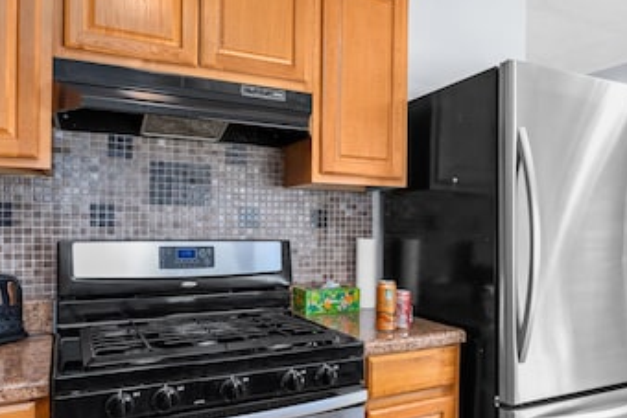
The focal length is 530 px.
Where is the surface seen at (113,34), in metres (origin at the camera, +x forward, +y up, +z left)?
(1.70, 0.53, 0.59)

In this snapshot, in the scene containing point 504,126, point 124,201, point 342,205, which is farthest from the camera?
point 342,205

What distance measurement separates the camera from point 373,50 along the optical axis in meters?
2.05

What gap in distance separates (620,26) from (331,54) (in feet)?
7.79

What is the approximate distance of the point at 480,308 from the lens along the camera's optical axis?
1.77 meters

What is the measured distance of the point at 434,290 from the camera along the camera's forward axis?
203cm

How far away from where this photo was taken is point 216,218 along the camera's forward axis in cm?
213

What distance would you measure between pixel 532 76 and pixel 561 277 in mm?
682

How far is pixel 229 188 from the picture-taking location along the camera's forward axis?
2.16 meters

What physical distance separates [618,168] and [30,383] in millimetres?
1920

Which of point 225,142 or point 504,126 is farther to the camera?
point 225,142

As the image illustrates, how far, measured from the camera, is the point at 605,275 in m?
1.79

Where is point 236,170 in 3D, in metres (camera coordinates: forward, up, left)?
(2.17, 0.15, 0.30)

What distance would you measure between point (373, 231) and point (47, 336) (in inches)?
52.1

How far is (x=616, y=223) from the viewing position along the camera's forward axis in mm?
1818

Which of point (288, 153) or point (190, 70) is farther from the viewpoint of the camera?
point (288, 153)

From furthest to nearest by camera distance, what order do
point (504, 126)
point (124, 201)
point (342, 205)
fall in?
point (342, 205) → point (124, 201) → point (504, 126)

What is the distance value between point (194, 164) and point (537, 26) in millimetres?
2501

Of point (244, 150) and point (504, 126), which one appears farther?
point (244, 150)

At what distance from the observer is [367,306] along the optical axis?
2272 millimetres

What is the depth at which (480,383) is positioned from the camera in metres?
1.76

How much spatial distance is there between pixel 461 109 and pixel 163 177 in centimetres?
114

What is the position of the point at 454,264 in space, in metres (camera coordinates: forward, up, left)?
(1.91, -0.20, -0.53)
